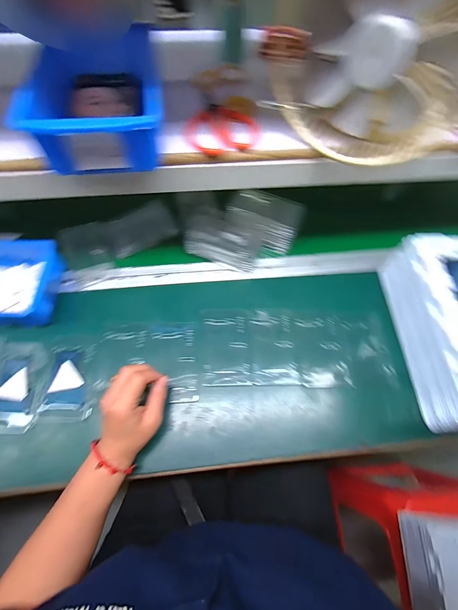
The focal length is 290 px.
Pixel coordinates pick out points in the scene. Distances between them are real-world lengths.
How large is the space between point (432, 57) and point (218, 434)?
1.570ft

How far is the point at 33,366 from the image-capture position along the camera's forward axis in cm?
44.2

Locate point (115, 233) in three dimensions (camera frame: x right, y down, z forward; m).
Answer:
(-0.221, -0.139, 0.562)

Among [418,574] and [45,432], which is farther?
[418,574]

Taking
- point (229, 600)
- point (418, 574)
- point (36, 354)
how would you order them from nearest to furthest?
1. point (229, 600)
2. point (36, 354)
3. point (418, 574)

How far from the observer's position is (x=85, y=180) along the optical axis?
1.209 ft

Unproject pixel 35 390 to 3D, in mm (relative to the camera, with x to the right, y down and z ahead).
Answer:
(-288, 127, 429)

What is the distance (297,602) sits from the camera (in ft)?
0.768

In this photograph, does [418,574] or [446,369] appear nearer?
[446,369]

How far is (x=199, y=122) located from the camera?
0.367 m

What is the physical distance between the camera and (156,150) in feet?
1.103

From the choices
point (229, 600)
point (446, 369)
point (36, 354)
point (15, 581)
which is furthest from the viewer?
point (36, 354)

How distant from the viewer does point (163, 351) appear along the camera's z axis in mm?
465

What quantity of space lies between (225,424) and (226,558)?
16.5 centimetres

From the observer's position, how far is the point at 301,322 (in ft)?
1.646

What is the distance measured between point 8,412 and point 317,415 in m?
0.451

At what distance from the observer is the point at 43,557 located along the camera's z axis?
1.077 feet

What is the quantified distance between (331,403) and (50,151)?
0.483 meters

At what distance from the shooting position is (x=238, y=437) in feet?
1.394

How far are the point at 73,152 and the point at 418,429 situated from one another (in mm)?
588

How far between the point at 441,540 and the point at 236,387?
0.454 metres

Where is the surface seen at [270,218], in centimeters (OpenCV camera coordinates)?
(7.8, -16.5, 55.0)

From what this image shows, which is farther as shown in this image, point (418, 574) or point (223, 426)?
point (418, 574)
